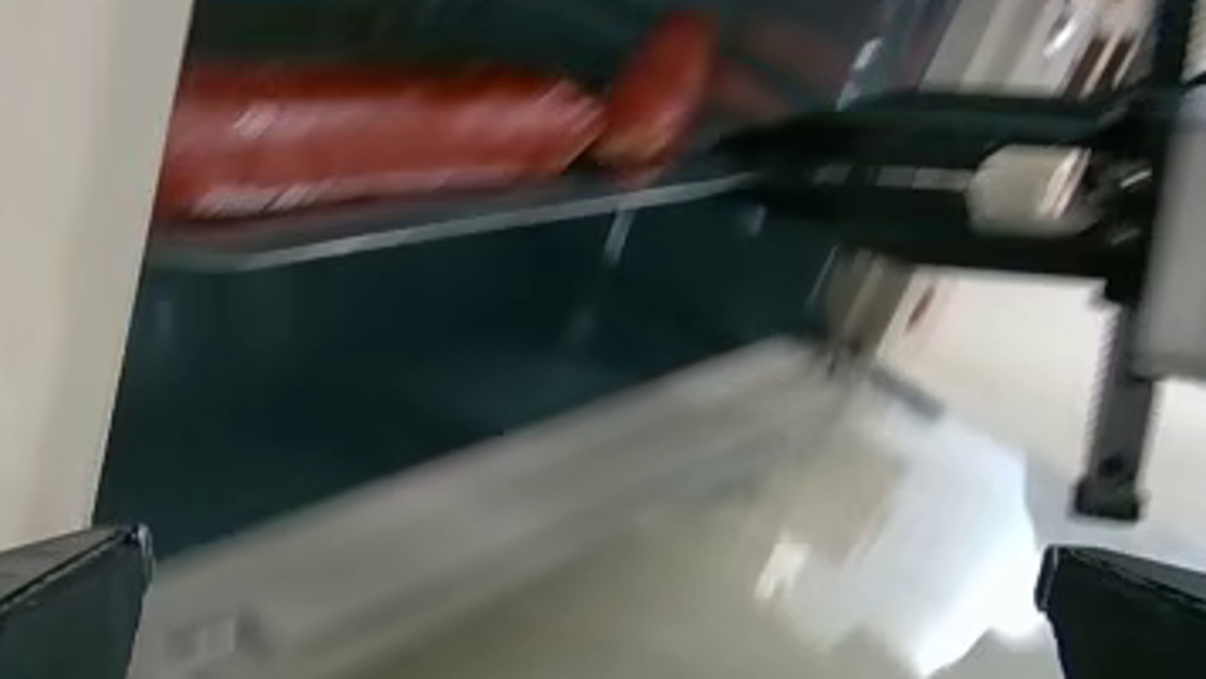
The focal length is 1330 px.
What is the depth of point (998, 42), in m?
0.328
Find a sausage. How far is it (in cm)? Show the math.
Location: (657, 99)
Edges: (621, 75), (701, 110)
Span in pixels = √((701 - 621)² + (110 - 75)²) = 87 px
Real span ≈ 1.8 cm
Distance = focal length × real span / span in pixels = 1330 × 1.8 / 87 = 27.5 cm
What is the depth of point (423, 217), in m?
0.212
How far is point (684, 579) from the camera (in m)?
0.301
